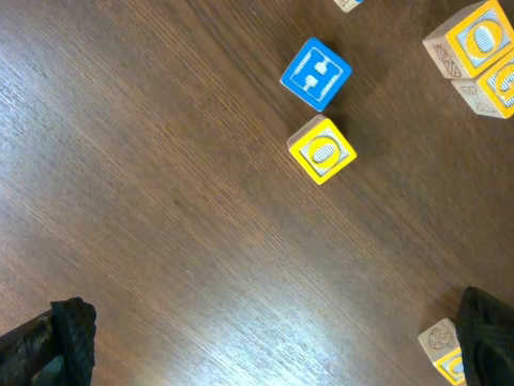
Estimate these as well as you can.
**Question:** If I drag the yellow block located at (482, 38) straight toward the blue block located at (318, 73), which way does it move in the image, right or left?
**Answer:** Left.

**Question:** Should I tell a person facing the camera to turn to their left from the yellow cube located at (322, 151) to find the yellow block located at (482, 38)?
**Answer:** Yes.

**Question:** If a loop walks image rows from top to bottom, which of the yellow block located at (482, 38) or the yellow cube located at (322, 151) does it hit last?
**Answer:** The yellow cube.

